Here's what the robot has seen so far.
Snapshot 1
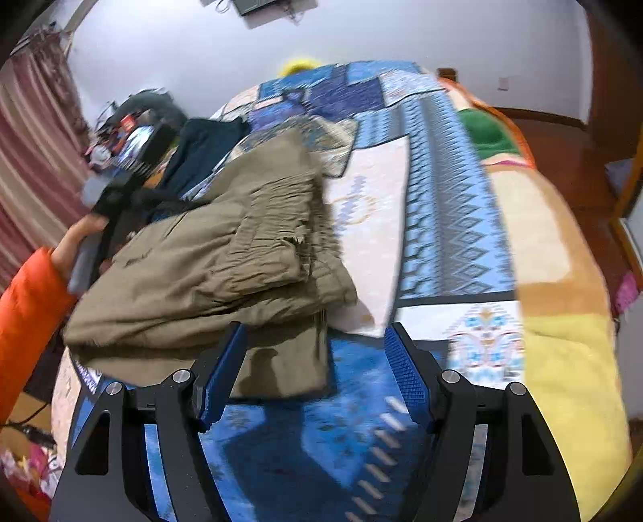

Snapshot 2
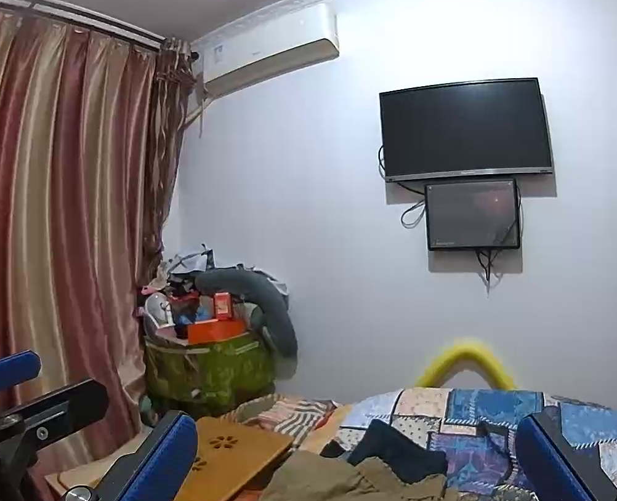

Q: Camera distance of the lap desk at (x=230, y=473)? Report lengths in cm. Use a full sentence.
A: The lap desk at (x=230, y=473) appears at a camera distance of 76.5 cm.
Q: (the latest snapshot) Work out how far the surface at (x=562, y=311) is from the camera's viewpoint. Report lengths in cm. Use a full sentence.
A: The distance from the camera to the surface at (x=562, y=311) comes out to 133.4 cm.
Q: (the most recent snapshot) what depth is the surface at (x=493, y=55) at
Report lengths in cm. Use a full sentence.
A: By my estimate, the surface at (x=493, y=55) is 146.3 cm from the camera.
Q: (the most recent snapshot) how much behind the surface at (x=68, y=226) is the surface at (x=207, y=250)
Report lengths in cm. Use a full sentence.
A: Seen from the camera, the surface at (x=207, y=250) lies further off than the surface at (x=68, y=226) by about 54.7 cm.
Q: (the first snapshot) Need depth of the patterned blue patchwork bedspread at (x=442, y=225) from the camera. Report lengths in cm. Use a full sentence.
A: By my estimate, the patterned blue patchwork bedspread at (x=442, y=225) is 18.2 cm from the camera.
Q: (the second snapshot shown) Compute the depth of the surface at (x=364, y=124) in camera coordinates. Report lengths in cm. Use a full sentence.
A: Measured from the camera, the surface at (x=364, y=124) is 177.7 cm away.
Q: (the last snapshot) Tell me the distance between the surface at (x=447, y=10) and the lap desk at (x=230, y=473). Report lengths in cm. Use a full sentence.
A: The 3D distance between the surface at (x=447, y=10) and the lap desk at (x=230, y=473) comes to 209.6 cm.
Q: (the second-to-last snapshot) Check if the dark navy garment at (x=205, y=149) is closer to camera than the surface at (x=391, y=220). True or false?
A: False
